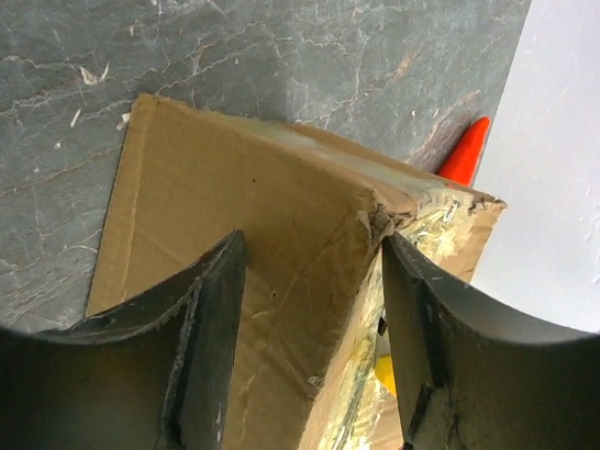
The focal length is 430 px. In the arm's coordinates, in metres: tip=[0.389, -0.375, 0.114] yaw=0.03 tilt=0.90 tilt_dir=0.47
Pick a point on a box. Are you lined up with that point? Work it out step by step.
Box: pixel (213, 198)
Where the gripper would land if lowered straight down: (312, 243)
Offset right in the picture ≈ -0.008 m
Offset up in the picture ≈ 0.004 m
Picture right, in the arm's axes = (cos(yaw), sin(yaw)) = (cos(0.03), sin(0.03)) = (1.000, 0.030)
Picture up, in the arm's axes = (-sin(yaw), cos(yaw)) = (-0.030, 1.000)
Move = offset right × picture right + offset up × picture up = -0.008 × (1.000, 0.030) + 0.004 × (-0.030, 1.000) = (-0.008, 0.004) m
New position = tip + move = (0.389, -0.375) + (-0.008, 0.004) = (0.381, -0.371) m
Length of the move = √((-0.008)² + 0.004²) = 0.009 m
Lined up (within 0.02 m)? 0.009 < 0.02, so yes
